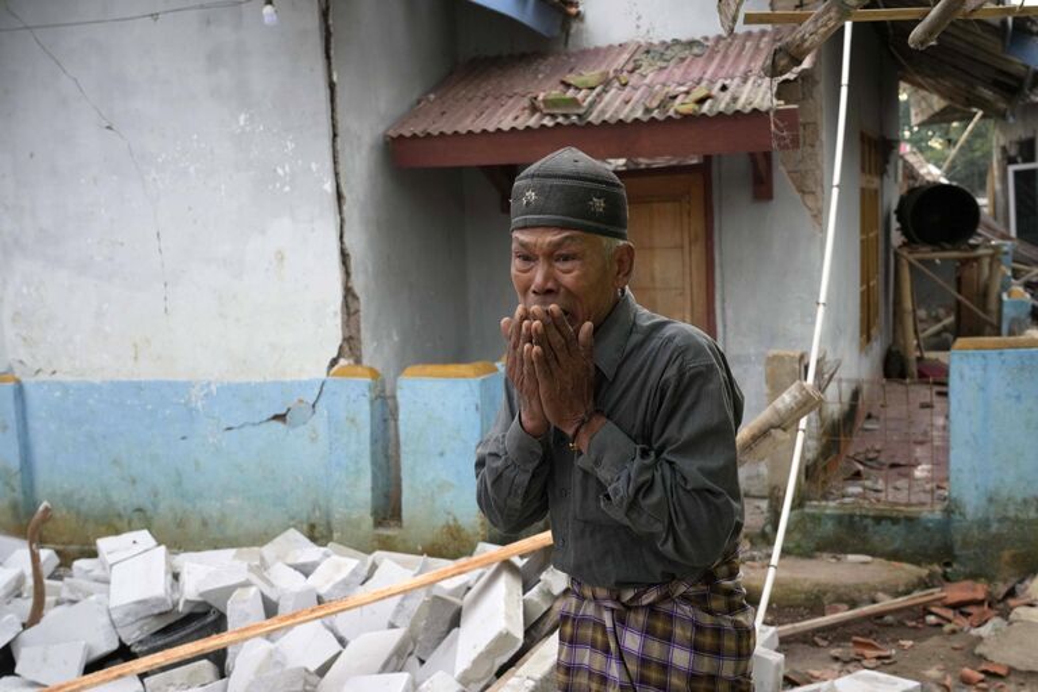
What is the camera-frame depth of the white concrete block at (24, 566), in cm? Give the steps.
Edge pixels: (2, 564), (59, 564)
Real size parallel to the image plane ≈ 38.1 cm
Size in pixels = 59 - 2 = 57 px
Focal length ≈ 950 px
Depth = focal length × real size / size in pixels = 950 × 38.1 / 57 = 635.0 cm
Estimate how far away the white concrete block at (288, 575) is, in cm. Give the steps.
Edge pixels: (267, 568), (302, 587)
Real size parallel to the image plane ≈ 24.1 cm
Size in pixels = √((302 - 267)² + (587 - 568)²) = 40 px
Depth = focal length × real size / size in pixels = 950 × 24.1 / 40 = 572.4 cm
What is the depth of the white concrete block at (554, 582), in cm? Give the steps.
Edge pixels: (545, 570), (564, 590)
Real size parallel to the image plane ≈ 13.0 cm
Size in pixels = √((564 - 545)² + (590 - 570)²) = 28 px
Depth = focal length × real size / size in pixels = 950 × 13.0 / 28 = 441.1 cm
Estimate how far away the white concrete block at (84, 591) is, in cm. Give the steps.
Edge pixels: (61, 589), (107, 595)
Real size parallel to the image plane ≈ 28.3 cm
Size in pixels = √((107 - 61)² + (595 - 589)²) = 46 px
Depth = focal length × real size / size in pixels = 950 × 28.3 / 46 = 584.5 cm
